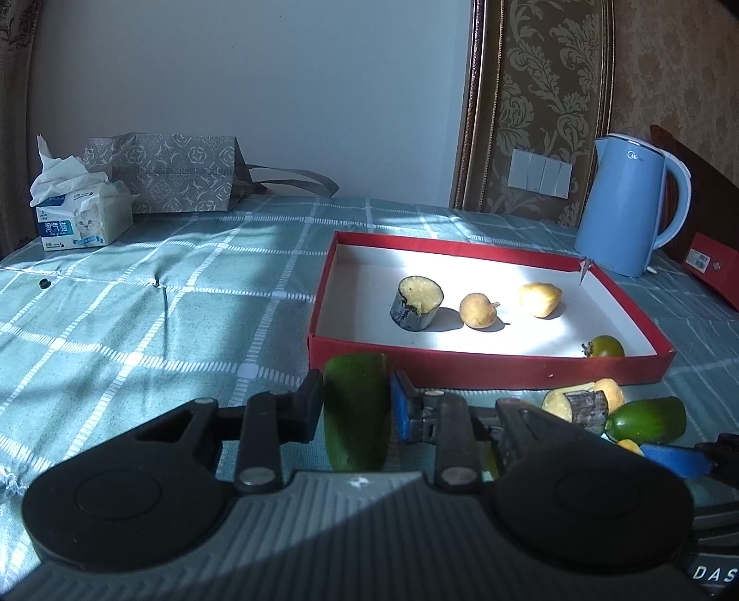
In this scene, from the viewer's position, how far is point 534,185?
27.70 inches

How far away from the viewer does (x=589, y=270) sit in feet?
1.18

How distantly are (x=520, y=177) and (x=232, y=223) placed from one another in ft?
2.04

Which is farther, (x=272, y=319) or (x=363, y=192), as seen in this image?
(x=363, y=192)

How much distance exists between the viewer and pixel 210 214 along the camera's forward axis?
1.603ft

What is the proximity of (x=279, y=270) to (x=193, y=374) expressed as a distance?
0.17 m

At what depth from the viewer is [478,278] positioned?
0.35 m

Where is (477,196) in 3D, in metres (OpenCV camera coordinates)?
(0.263, -0.215, 0.713)

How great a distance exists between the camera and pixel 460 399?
3.73 inches

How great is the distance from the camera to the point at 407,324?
26.3 cm

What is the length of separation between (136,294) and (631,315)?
49.4 cm

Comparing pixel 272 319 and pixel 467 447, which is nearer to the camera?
pixel 467 447

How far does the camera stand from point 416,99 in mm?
654

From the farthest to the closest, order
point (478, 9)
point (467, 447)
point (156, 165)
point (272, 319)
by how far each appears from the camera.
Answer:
point (478, 9) > point (156, 165) > point (272, 319) > point (467, 447)

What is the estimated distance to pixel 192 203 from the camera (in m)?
0.47

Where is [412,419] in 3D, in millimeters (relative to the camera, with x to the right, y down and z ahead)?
(17, 39, 100)

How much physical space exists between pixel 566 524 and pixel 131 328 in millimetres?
292

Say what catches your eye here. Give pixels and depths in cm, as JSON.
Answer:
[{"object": "red tray", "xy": [485, 365], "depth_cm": 20.0}]
